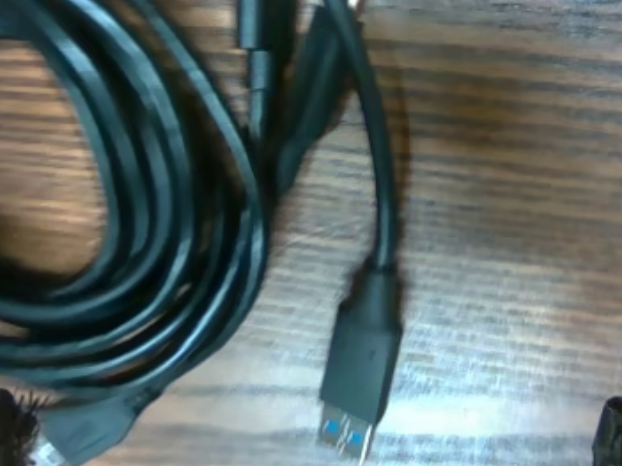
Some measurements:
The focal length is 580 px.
I want to know the distance between the gripper fingertips and the plug at <369, 321>.
Answer: 2.6 cm in a straight line.
